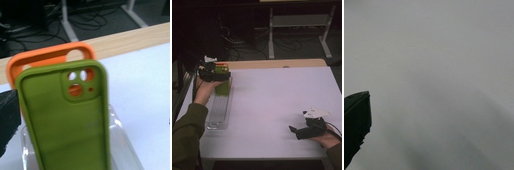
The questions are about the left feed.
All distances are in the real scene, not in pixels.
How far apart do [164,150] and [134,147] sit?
0.139ft

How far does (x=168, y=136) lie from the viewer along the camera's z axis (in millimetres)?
229

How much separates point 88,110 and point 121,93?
141 millimetres

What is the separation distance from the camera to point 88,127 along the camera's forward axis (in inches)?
6.07

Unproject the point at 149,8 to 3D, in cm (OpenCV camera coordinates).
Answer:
(77.5, -91.2, 184.9)

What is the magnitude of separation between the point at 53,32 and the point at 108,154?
1.556 meters

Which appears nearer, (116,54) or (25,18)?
(116,54)

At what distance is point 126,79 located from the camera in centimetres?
29.4

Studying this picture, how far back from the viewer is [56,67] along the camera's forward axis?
0.413ft

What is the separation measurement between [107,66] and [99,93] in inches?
7.09

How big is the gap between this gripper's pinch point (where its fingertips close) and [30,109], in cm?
6.2

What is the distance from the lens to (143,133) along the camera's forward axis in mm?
231

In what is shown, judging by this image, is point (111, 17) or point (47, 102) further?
point (111, 17)

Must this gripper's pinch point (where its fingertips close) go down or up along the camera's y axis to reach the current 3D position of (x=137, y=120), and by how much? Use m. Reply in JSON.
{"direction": "down", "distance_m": 0.049}

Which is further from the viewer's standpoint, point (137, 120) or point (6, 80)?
point (6, 80)

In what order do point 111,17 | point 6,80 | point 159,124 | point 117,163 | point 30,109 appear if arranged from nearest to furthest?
1. point 30,109
2. point 117,163
3. point 159,124
4. point 6,80
5. point 111,17

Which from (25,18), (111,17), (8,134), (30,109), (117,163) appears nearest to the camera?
(8,134)

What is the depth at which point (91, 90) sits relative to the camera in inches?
5.58

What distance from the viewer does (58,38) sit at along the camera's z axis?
1500mm

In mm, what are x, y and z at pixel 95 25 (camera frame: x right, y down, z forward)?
(108, -624, 1624)

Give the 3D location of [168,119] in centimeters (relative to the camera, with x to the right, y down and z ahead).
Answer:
(13.2, 5.5, 24.6)

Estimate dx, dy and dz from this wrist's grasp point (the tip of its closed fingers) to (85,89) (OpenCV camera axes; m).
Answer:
(-0.007, -0.003, 0.027)

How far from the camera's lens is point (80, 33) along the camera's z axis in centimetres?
153.9

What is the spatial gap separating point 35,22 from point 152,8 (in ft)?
4.572

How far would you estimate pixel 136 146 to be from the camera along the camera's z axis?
0.220 meters

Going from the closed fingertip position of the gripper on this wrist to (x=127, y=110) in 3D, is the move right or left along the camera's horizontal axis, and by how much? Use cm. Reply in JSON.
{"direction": "right", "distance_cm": 6.2}

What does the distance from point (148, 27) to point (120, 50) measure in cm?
13.5
